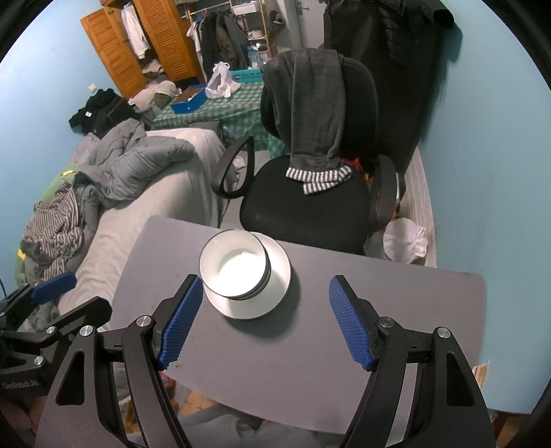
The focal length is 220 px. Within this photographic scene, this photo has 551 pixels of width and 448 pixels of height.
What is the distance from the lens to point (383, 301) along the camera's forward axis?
0.353 m

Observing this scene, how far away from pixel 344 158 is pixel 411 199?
17.79 inches

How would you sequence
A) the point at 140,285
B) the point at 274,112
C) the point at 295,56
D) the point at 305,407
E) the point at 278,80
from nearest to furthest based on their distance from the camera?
the point at 305,407, the point at 140,285, the point at 295,56, the point at 278,80, the point at 274,112

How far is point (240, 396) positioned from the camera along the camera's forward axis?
11.95 inches

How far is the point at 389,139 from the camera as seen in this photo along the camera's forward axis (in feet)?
2.845

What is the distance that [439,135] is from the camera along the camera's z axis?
23.82 inches

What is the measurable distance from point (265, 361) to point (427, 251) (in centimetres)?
72.6

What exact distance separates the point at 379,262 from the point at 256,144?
1.299 metres

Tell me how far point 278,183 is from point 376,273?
0.512 meters

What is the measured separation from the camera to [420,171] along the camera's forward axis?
0.820m

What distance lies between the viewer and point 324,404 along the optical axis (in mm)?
277

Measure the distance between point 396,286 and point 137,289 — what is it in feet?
1.921

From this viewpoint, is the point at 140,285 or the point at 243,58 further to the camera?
the point at 243,58

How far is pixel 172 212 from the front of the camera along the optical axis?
2.969 ft

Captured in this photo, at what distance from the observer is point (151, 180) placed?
0.939 metres

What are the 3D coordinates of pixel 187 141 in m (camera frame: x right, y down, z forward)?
(-0.424, -0.402, 0.927)

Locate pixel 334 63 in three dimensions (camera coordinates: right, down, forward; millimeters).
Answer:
(187, -494, 512)

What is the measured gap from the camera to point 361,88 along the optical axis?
0.531 metres

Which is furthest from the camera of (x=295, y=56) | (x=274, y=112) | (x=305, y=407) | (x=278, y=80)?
(x=274, y=112)

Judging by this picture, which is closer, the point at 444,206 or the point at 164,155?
the point at 444,206

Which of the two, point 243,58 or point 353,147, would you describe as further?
point 243,58

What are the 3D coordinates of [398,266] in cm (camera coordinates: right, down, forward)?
(24.9, 8.6, 37.8)

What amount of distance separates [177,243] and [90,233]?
0.832 m
